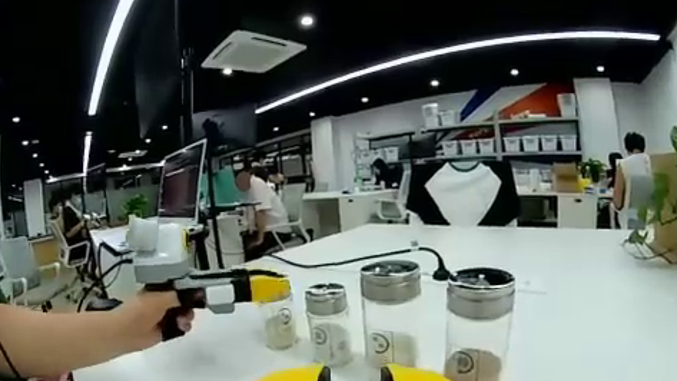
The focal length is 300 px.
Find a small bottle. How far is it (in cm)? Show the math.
Location: (327, 301)
Endpoints: (310, 327), (348, 322)
Span in pixels = sqrt((348 - 310)^2 + (327 - 322)^2) = 38 px
Actual span ≈ 4.1 cm
Distance from the camera = focal length * actual span / span in pixels = 300 * 4.1 / 38 = 32.4 cm
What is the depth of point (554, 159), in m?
3.862
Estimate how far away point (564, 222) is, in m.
2.240
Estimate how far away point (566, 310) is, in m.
0.353
